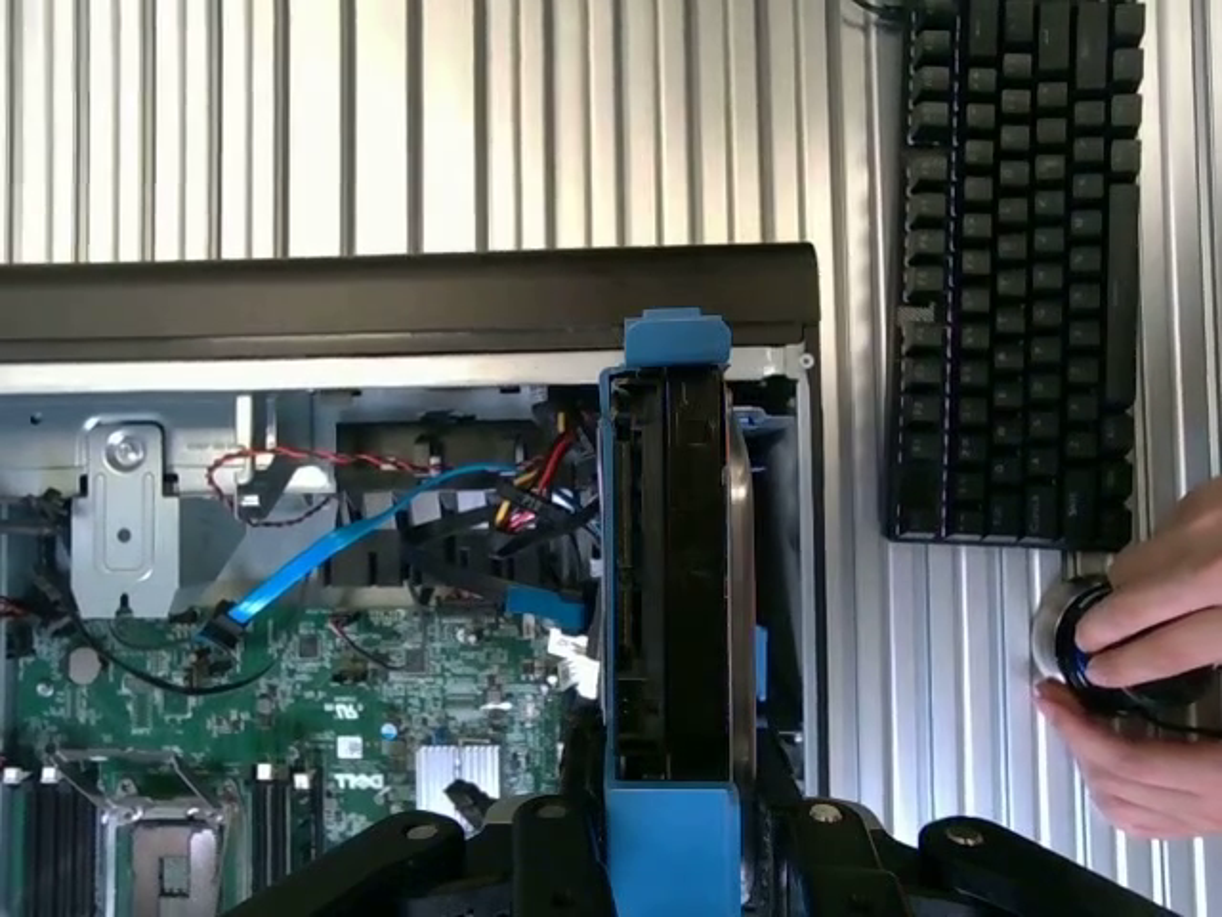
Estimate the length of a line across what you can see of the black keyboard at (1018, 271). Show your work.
Actual size ≈ 12.0 cm
Edges: (904, 268), (1137, 276)
Size in pixels = √((1137 − 904)² + (276 − 268)²) = 233 px
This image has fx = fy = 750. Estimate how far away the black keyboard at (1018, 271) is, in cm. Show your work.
Depth = focal length × actual size / size in pixels = 750 × 12.0 / 233 = 38.6 cm
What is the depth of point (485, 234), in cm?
43.4
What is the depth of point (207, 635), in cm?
28.3
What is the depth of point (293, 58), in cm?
44.1
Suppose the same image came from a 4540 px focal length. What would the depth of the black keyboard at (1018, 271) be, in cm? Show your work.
Depth = focal length × actual size / size in pixels = 4540 × 12.0 / 233 = 233.8 cm
